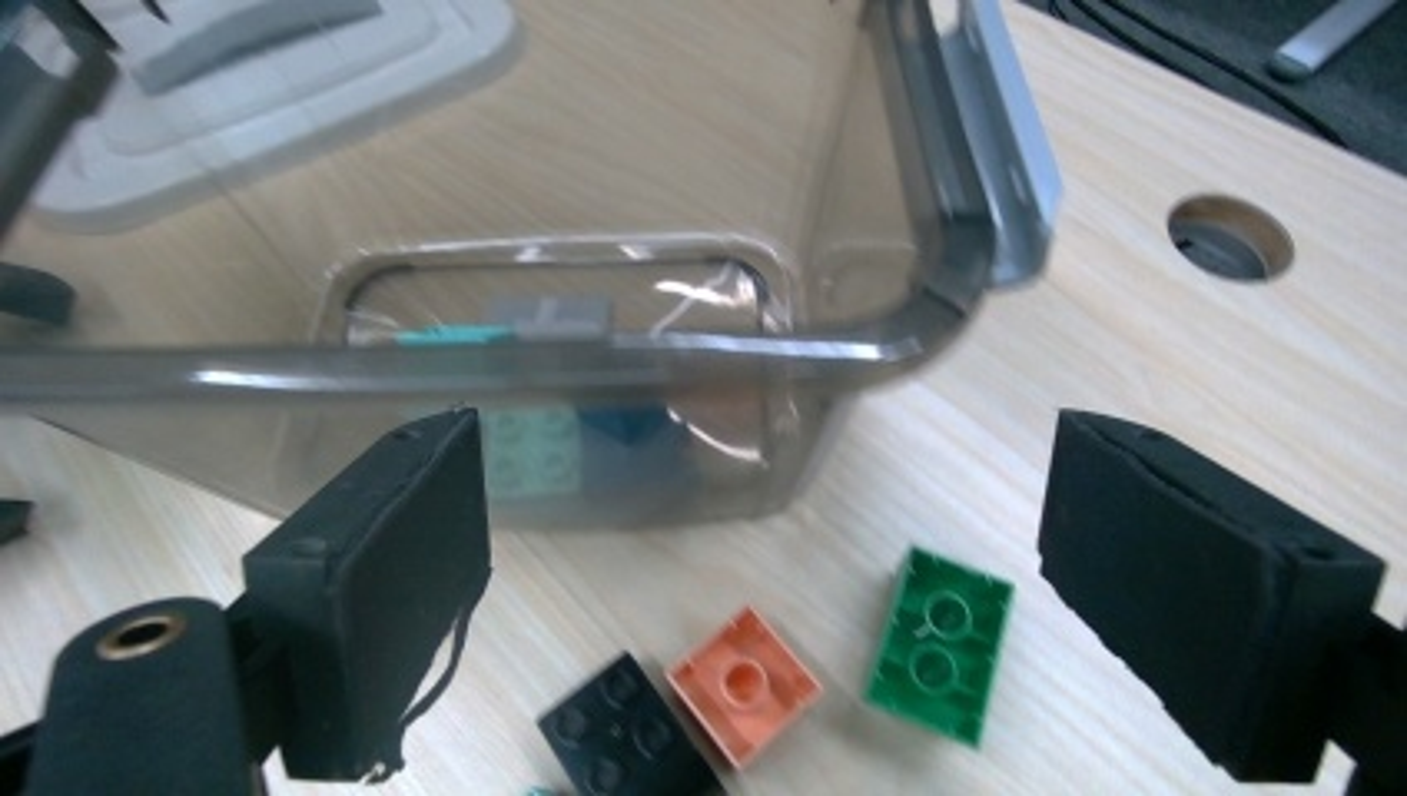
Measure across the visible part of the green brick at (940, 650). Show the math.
Real size: about 4.7 cm
Endpoints: (919, 723), (967, 564)
Size in the image = sqrt((967 - 919)^2 + (723 - 564)^2) = 166 px
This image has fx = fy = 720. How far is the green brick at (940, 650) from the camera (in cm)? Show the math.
Depth = focal length * real size / size in the image = 720 * 4.7 / 166 = 20.4 cm
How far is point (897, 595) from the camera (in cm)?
21.1
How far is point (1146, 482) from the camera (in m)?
0.077
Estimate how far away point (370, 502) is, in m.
0.071
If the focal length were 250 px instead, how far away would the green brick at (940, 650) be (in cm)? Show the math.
Depth = focal length * real size / size in the image = 250 * 4.7 / 166 = 7.1 cm
